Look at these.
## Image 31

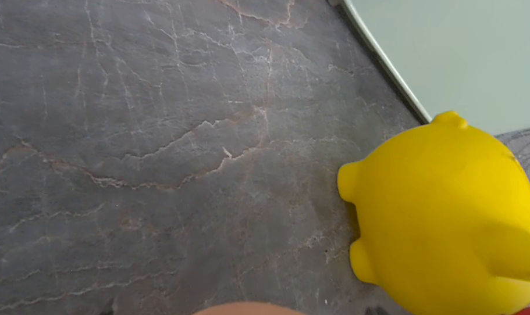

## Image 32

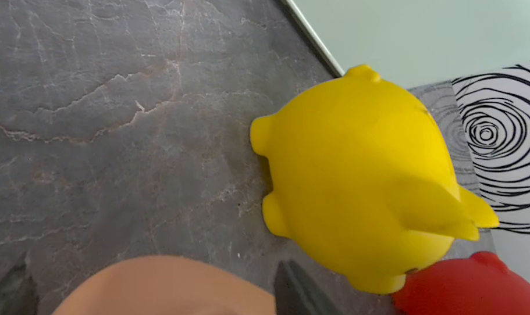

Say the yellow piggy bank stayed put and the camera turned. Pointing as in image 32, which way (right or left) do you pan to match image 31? Left.
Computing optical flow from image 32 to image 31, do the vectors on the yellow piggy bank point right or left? Right.
